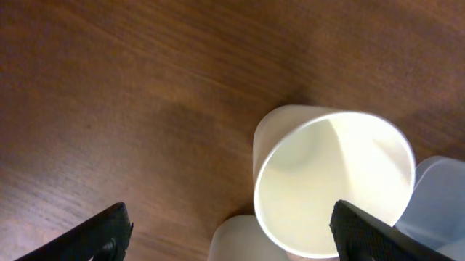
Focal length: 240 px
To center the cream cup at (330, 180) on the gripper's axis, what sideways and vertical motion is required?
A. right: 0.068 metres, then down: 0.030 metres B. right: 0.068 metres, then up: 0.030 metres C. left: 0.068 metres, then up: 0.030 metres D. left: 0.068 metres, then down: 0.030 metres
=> A
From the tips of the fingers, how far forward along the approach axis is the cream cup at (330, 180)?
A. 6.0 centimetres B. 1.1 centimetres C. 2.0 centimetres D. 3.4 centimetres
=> A
